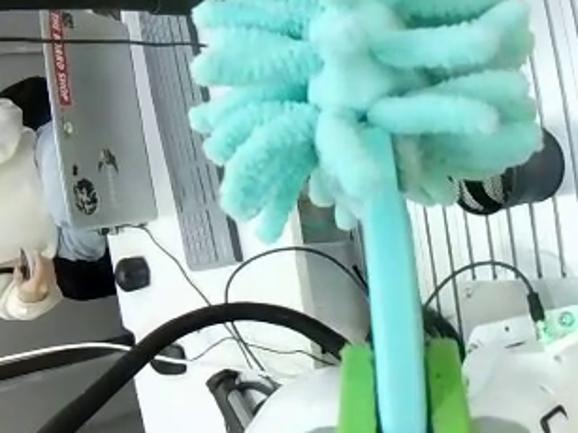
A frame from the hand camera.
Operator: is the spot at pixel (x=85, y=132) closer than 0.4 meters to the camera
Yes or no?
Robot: no
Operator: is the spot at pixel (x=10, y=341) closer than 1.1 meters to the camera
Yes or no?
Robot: no
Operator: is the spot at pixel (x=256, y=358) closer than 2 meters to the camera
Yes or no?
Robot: yes
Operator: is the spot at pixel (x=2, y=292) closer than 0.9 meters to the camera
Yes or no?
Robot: no
